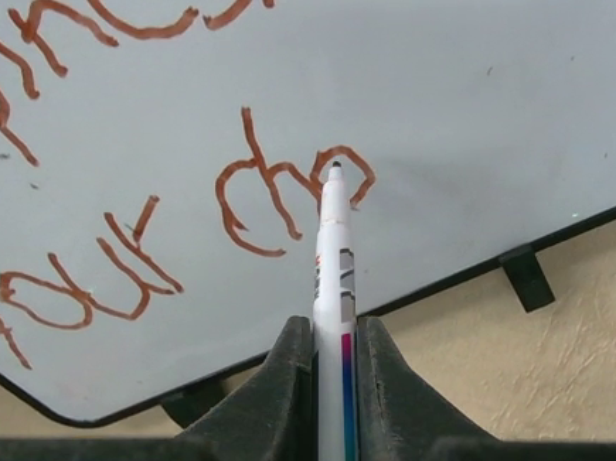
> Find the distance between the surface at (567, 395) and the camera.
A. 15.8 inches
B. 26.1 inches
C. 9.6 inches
C.
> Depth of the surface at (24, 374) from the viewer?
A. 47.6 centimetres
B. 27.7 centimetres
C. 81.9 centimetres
B.
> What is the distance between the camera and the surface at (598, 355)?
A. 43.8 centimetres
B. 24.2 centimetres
B.
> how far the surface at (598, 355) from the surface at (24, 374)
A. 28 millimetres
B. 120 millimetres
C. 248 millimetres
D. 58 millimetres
C.
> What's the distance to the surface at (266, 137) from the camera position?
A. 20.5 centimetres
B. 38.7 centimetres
A.
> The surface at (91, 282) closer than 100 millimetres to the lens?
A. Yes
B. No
B.
